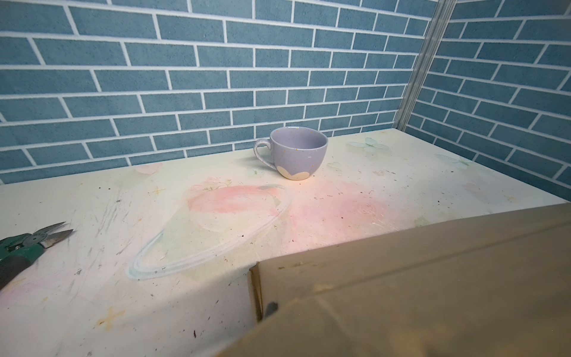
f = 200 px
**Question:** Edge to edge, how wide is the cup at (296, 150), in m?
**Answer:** The true width of the cup at (296, 150) is 0.123m.

